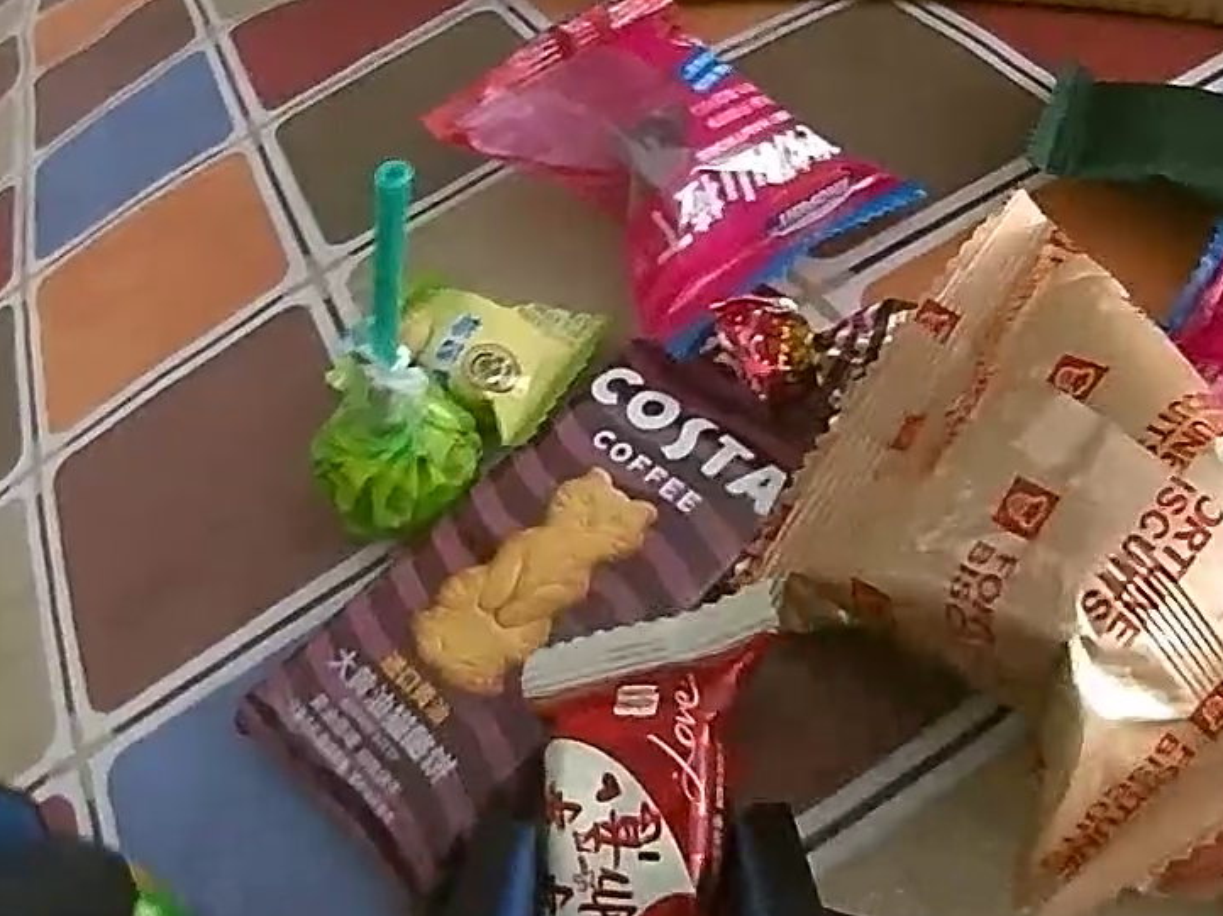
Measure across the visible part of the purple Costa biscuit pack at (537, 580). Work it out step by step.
Actual size: about 8.5 cm
Opposite edges: (326, 805), (725, 381)
Size in pixels = sqrt((725 - 326)^2 + (805 - 381)^2) = 582 px
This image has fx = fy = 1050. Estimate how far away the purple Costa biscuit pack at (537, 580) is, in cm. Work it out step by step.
Distance from the camera = focal length * actual size / size in pixels = 1050 * 8.5 / 582 = 15.3 cm
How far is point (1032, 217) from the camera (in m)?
0.125
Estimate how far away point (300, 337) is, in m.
0.198
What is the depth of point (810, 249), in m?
0.177
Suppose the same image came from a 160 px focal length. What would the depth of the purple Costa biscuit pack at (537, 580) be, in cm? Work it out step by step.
Distance from the camera = focal length * actual size / size in pixels = 160 * 8.5 / 582 = 2.3 cm
